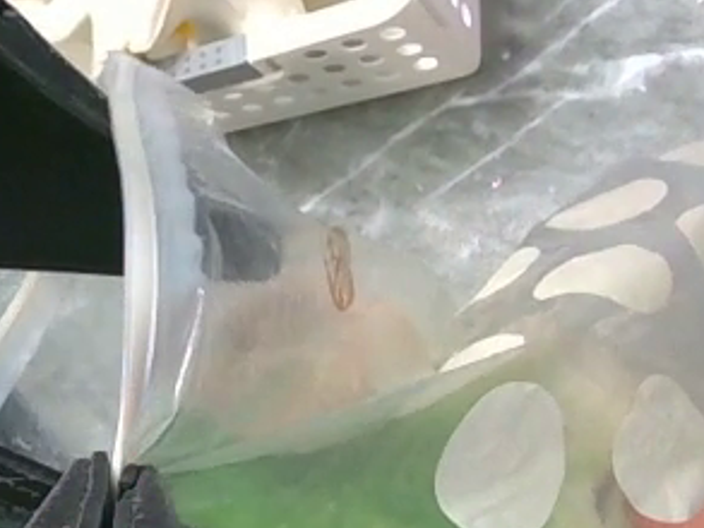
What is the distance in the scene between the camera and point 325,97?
42.9 centimetres

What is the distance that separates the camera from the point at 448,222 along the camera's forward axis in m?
0.408

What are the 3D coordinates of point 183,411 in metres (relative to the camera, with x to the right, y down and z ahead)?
(-0.025, 0.022, 0.152)

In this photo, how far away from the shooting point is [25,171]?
21.2 centimetres

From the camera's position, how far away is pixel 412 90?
0.430 m

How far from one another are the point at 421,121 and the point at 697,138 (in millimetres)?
99

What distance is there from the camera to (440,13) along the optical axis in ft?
1.213

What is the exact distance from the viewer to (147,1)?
363 millimetres

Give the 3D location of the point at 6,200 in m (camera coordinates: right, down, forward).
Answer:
(-0.074, -0.014, 0.216)

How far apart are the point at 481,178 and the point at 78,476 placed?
0.296 m

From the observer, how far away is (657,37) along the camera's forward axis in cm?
39.5

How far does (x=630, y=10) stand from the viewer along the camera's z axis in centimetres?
40.1

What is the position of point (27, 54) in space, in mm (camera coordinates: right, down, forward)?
(-63, -41, 200)

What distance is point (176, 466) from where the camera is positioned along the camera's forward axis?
154 mm
